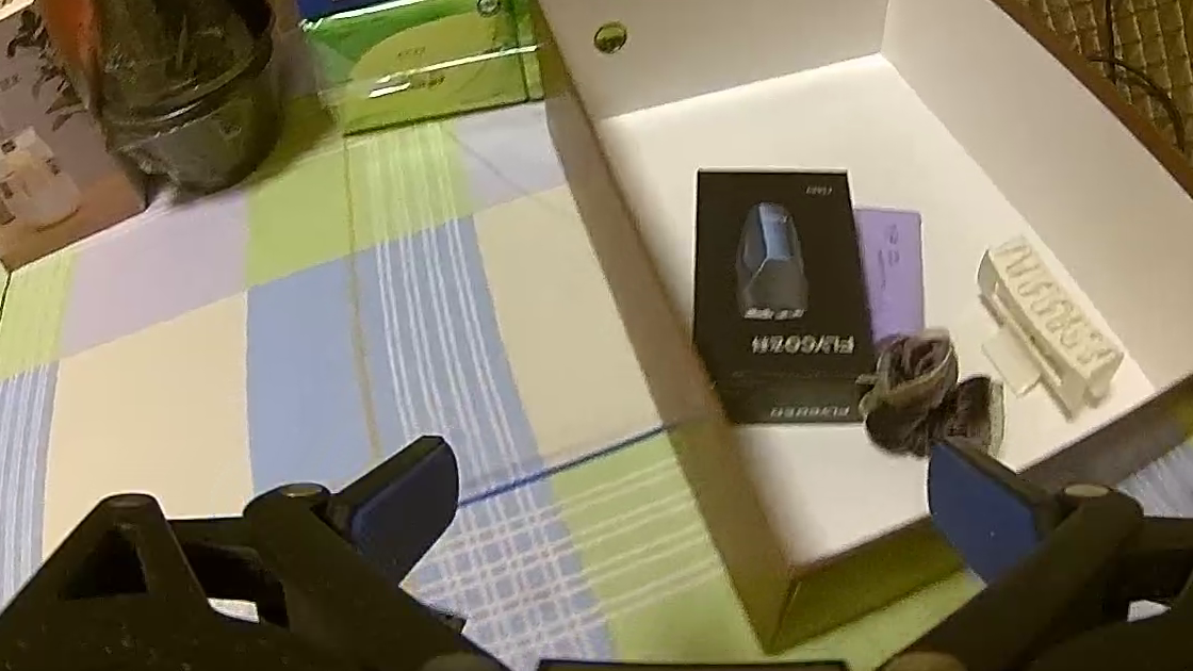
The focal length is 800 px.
**Question:** If you had to point to where the dark scrunchie is, would you point left or right of centre?
**Answer:** Right

**Question:** Suppose a robot must pull the dark scrunchie, not push it, so it lines up with the image centre. Which side of the dark scrunchie should the gripper hold, left or right?
**Answer:** Left

